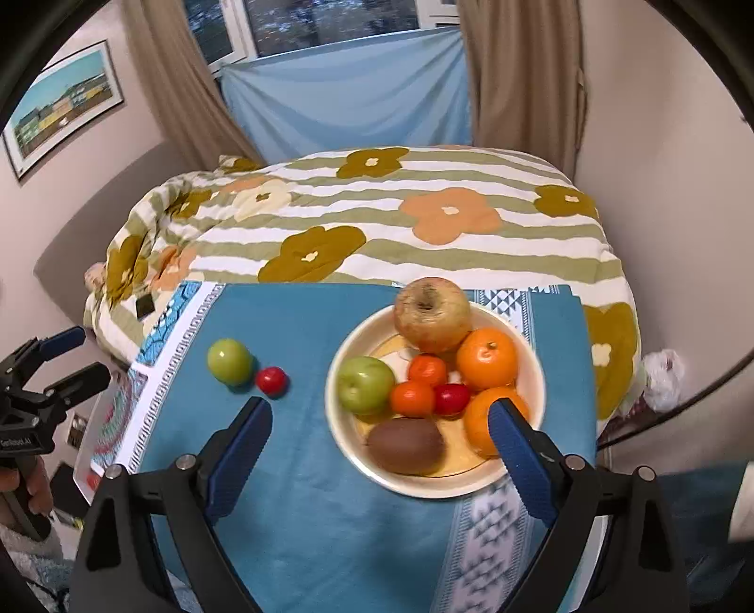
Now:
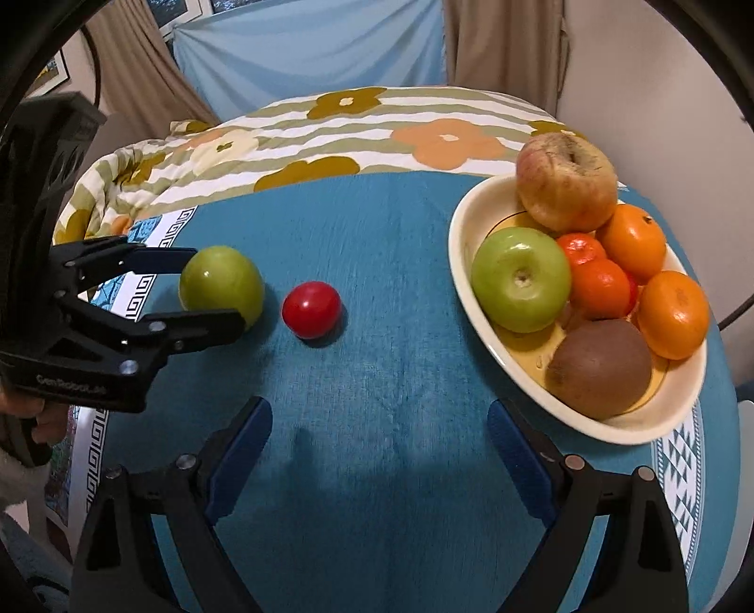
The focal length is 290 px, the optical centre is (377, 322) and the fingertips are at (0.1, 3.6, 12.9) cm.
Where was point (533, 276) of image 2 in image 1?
[359, 388]
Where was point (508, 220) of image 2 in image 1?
[396, 337]
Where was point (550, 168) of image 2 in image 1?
[401, 316]
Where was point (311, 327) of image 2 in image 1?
[268, 390]
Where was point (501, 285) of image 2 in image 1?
[342, 389]
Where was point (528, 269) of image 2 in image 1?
[356, 383]
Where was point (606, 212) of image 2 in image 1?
[448, 343]
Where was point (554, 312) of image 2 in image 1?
[369, 408]
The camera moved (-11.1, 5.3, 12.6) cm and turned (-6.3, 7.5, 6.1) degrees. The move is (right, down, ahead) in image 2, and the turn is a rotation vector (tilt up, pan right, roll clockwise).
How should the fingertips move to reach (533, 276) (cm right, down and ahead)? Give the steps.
Match in image 1: (359, 388)
Lens distortion: too large to triangulate
Depth by eye ~ 11.2 cm
Right of the camera ~ 6.8 cm
Down from the camera ~ -2.0 cm
From the fingertips = (right, down, depth) - fingertips = (6.8, -2.0, 11.2) - (0.1, 3.6, 12.9) = (6.7, -5.6, -1.7) cm
Between the fingers? no
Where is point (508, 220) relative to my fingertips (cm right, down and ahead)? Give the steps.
Match in image 1: (396, 337)
Lens distortion: too large to triangulate
Depth by eye ~ 18.5 cm
Right of the camera ~ 9.5 cm
Down from the camera ~ -7.4 cm
From the fingertips = (right, down, depth) - fingertips = (9.5, -7.4, 18.5) - (0.1, 3.6, 12.9) = (9.4, -11.0, 5.6) cm
Between the fingers? no
